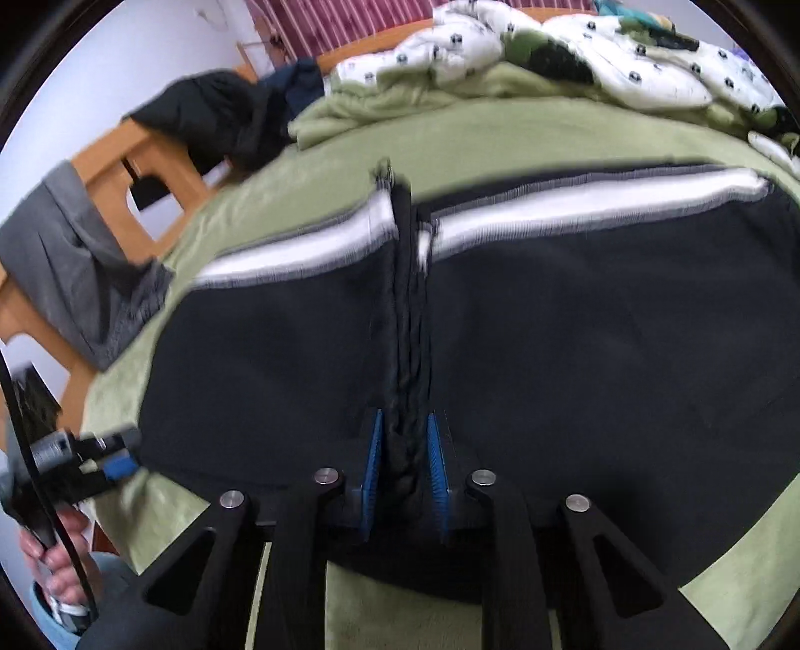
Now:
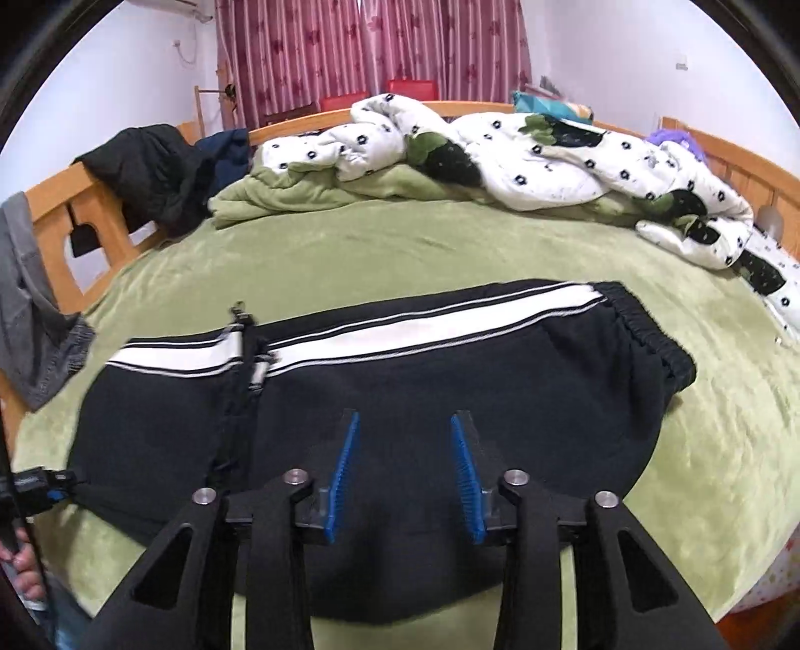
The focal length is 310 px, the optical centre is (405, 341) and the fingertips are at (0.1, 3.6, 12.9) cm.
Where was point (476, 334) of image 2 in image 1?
[673, 210]
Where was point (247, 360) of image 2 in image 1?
[408, 226]
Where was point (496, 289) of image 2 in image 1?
[675, 162]
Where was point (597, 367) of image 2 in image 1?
[785, 259]
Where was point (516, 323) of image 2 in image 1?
[706, 203]
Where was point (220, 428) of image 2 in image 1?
[382, 325]
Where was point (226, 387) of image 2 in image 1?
[381, 263]
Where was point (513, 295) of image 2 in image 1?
[694, 170]
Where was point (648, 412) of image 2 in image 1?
out of view
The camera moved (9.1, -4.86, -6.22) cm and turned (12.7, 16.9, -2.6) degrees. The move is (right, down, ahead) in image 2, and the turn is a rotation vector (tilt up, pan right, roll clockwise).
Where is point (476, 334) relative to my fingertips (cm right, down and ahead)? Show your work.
Same point in image 1: (673, 210)
Lens distortion: too large to triangulate
Depth by eye ≈ 28.5 cm
Right of the camera = (x − centre x) × depth ÷ focal length = (476 − 405) × 28.5 ÷ 310 = 6.5 cm
Down from the camera = (y − centre y) × depth ÷ focal length = (334 − 341) × 28.5 ÷ 310 = -0.6 cm
Offset = (right, down, depth) − fingertips = (6.5, -0.6, 28.5) − (0.1, 3.6, 12.9) = (6.4, -4.2, 15.6) cm
Is that point where the fingertips would close? no
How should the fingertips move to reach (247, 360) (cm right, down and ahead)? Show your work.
Same point in image 1: (408, 226)
Lens distortion: too large to triangulate
Depth by eye ≈ 25.8 cm
Right of the camera ≈ -14.6 cm
Down from the camera ≈ 1.8 cm
Offset = (right, down, depth) − fingertips = (-14.6, 1.8, 25.8) − (0.1, 3.6, 12.9) = (-14.7, -1.8, 12.9) cm
Is that point where the fingertips would close? no
